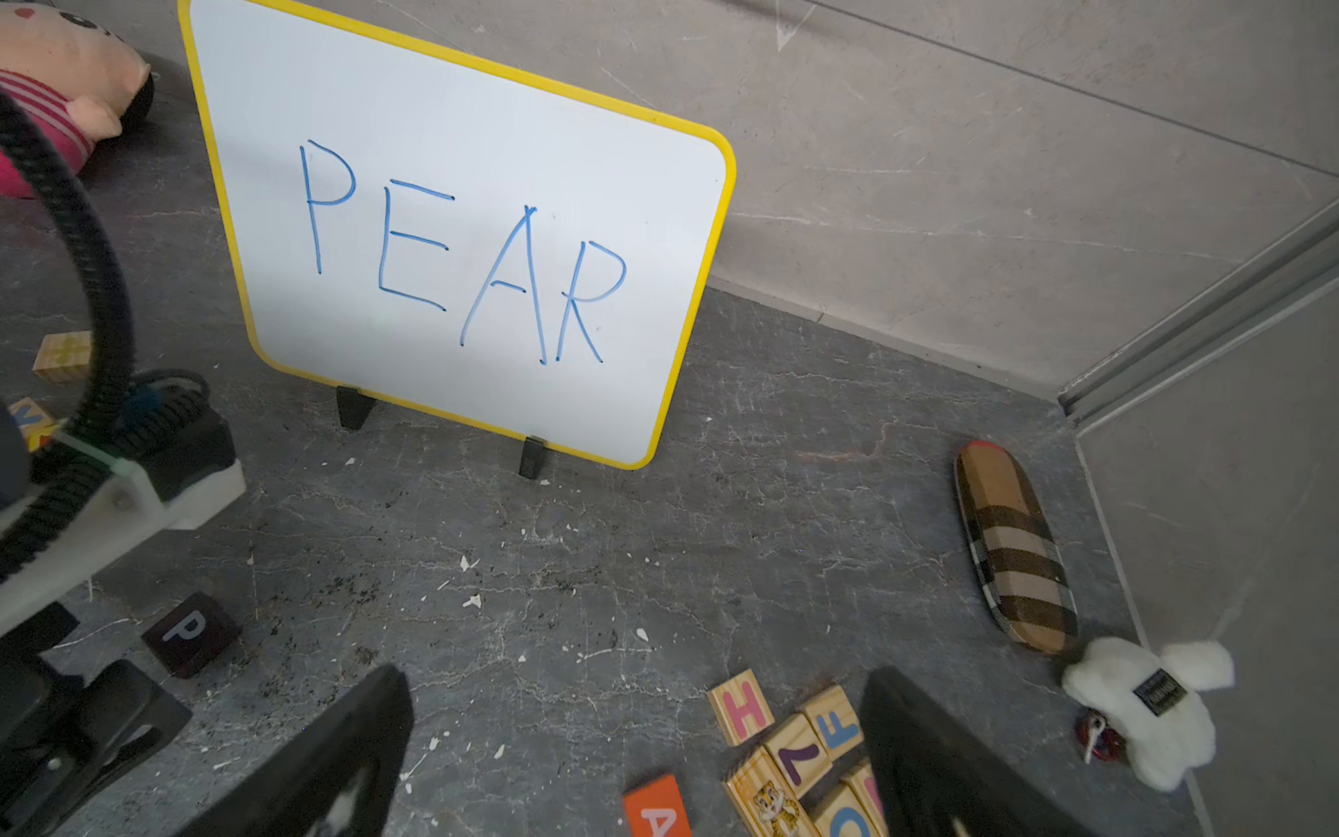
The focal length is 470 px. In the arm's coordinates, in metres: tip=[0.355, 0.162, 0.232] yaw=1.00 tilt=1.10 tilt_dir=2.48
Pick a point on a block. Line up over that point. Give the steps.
Block: at (656, 808)
Going straight down, the gripper lands at: (577, 748)
Gap right in the image ≈ 0.044 m
Gap up in the image ≈ -0.025 m
Image right, in the arm's axes = (cos(yaw), sin(yaw)) = (cos(1.00), sin(1.00)) = (0.540, 0.841)
Image up, in the arm's axes = (-sin(yaw), cos(yaw)) = (-0.841, 0.540)
Move = gap right * image right + gap up * image up = 0.044 * (0.540, 0.841) + (-0.025) * (-0.841, 0.540) = (0.045, 0.024) m
Goal = tip + move = (0.355, 0.162) + (0.045, 0.024) = (0.400, 0.186) m
Distance to move = sqrt(0.045^2 + 0.024^2) = 0.051 m
Lined up before moving (within 0.02 m)? 0.051 >= 0.02, so no
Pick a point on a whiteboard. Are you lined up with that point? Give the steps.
Whiteboard: at (464, 238)
Going straight down, the gripper lands at: (577, 748)
Gap right in the image ≈ -0.097 m
Gap up in the image ≈ 0.231 m
Image right, in the arm's axes = (cos(yaw), sin(yaw)) = (cos(1.00), sin(1.00)) = (0.540, 0.841)
Image up, in the arm's axes = (-sin(yaw), cos(yaw)) = (-0.841, 0.540)
Move = gap right * image right + gap up * image up = -0.097 * (0.540, 0.841) + 0.231 * (-0.841, 0.540) = (-0.247, 0.043) m
Goal = tip + move = (0.355, 0.162) + (-0.247, 0.043) = (0.108, 0.205) m
Distance to move = sqrt((-0.247)^2 + 0.043^2) = 0.251 m
Lined up (within 0.02 m)? 0.251 >= 0.02, so no
